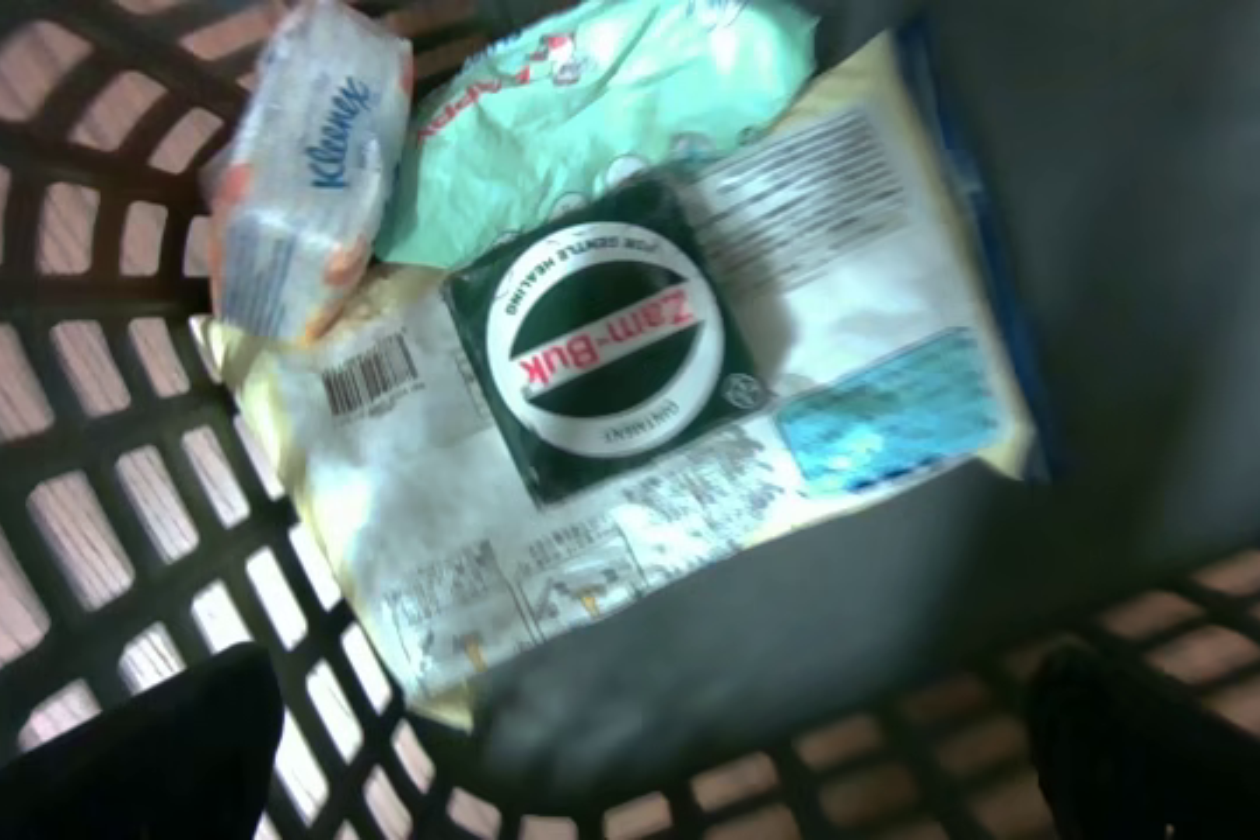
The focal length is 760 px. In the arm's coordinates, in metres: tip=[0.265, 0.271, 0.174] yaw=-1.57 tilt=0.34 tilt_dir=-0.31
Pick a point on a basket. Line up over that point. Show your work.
Basket: at (110, 556)
Where the gripper would land: (599, 500)
Error right in the picture ≈ -0.098 m
Error up in the picture ≈ 0.000 m
Picture right, in the arm's axes = (cos(yaw), sin(yaw)) = (cos(-1.57), sin(-1.57)) = (0.001, -1.000)
Picture up, in the arm's axes = (-sin(yaw), cos(yaw)) = (1.000, 0.001)
Move = error right × picture right + error up × picture up = -0.098 × (0.001, -1.000) + 0.000 × (1.000, 0.001) = (0.000, 0.098) m
Goal = tip + move = (0.265, 0.271) + (0.000, 0.098) = (0.265, 0.369) m
Length of the move = √(0.000² + 0.098²) = 0.098 m
Lined up to begin with (within 0.02 m)? 0.098 ≥ 0.02, so no
